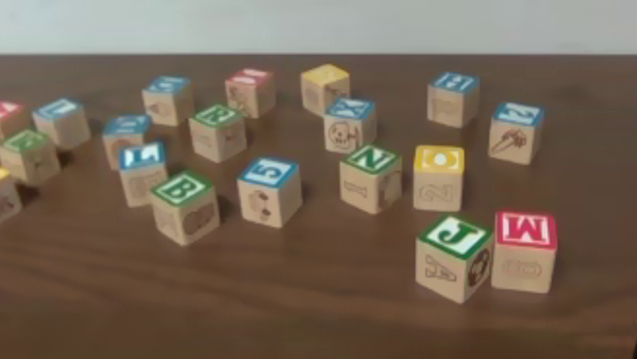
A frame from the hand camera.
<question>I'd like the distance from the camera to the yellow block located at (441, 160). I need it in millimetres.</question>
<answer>I'd say 392 mm.</answer>
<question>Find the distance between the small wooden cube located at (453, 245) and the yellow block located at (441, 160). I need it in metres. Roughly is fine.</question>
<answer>0.08 m or so.</answer>
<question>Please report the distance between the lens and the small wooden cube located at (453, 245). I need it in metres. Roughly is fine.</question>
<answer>0.32 m.</answer>
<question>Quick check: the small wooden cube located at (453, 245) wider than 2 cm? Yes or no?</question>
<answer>yes</answer>
